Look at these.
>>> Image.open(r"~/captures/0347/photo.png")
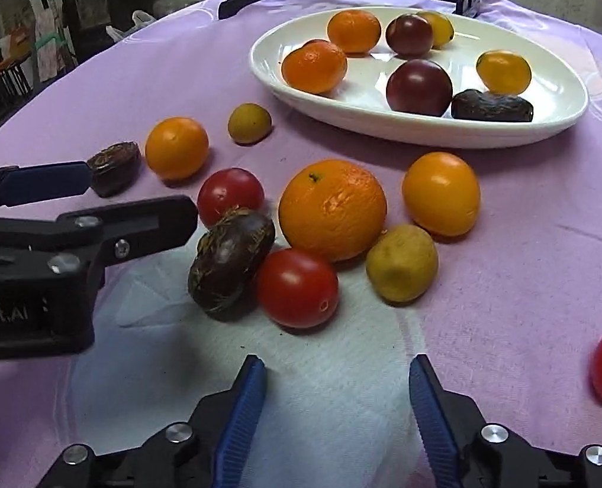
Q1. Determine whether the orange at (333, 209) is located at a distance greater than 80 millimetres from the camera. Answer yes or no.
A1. yes

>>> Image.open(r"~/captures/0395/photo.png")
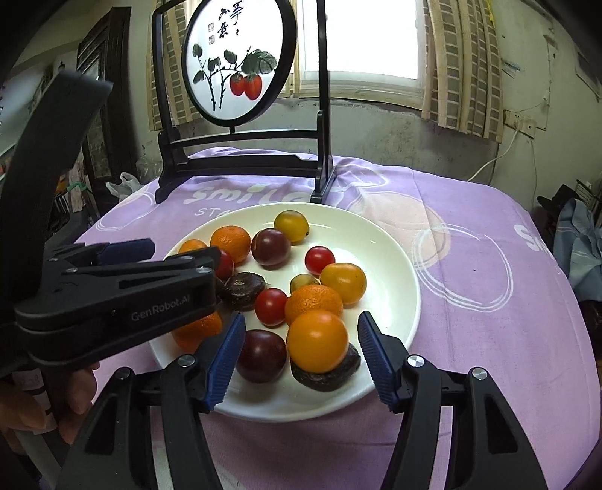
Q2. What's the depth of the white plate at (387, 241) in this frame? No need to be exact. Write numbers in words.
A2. two hundred thirty-six millimetres

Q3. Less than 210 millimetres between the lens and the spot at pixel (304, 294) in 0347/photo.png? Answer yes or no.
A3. yes

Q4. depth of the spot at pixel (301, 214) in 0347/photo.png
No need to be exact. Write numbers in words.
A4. one hundred thirty-nine millimetres

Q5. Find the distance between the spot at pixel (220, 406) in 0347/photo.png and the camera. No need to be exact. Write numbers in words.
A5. eighty-eight millimetres

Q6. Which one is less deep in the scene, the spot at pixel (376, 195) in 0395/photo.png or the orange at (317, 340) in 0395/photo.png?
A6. the orange at (317, 340) in 0395/photo.png

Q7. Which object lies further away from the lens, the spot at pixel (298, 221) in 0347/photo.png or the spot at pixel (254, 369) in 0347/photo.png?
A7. the spot at pixel (298, 221) in 0347/photo.png

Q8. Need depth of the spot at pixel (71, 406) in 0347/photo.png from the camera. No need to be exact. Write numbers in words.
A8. one hundred twenty-two millimetres

